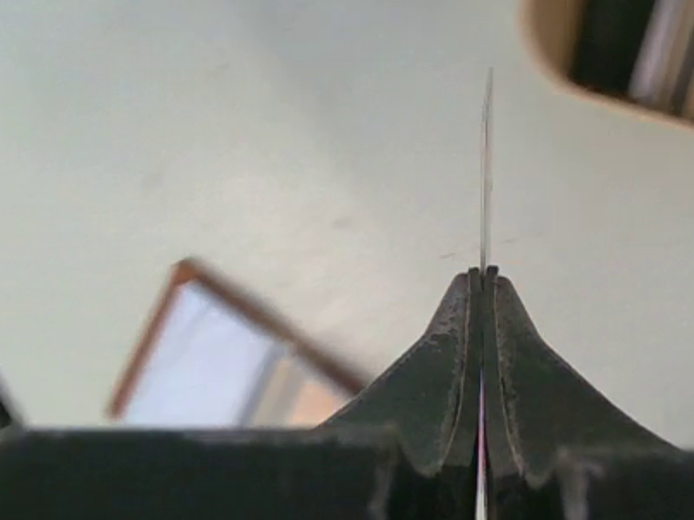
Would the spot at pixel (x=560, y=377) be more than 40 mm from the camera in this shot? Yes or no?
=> yes
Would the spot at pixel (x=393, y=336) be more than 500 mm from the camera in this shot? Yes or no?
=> no
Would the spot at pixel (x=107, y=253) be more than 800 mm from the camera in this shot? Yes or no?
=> no
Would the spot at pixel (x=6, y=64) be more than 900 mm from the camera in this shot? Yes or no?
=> no
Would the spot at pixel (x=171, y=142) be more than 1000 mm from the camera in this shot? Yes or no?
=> no
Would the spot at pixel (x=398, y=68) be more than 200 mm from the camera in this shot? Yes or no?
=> yes
